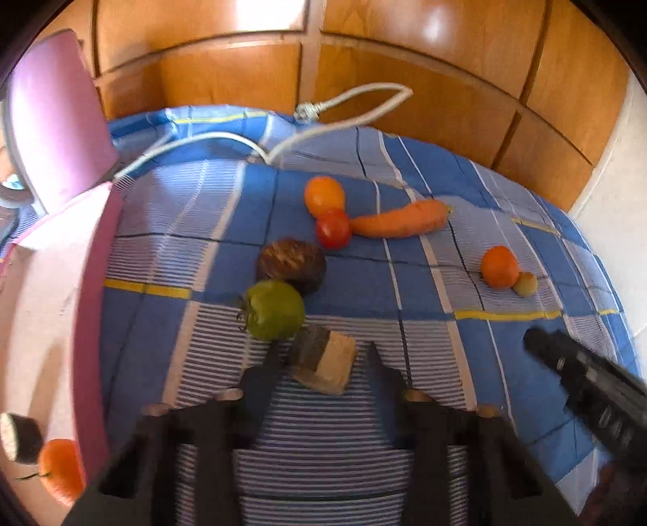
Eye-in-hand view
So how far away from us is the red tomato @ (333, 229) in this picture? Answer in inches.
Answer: 6.7 in.
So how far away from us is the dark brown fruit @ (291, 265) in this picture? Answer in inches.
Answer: 5.6 in.
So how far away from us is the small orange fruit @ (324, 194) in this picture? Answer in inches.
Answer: 7.3 in.
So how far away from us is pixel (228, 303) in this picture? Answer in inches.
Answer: 5.6 in.
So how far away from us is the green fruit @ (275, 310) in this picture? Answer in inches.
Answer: 4.6 in.
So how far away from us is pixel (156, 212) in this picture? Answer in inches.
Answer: 7.0 in.
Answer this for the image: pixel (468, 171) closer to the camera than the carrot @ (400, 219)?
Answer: No.
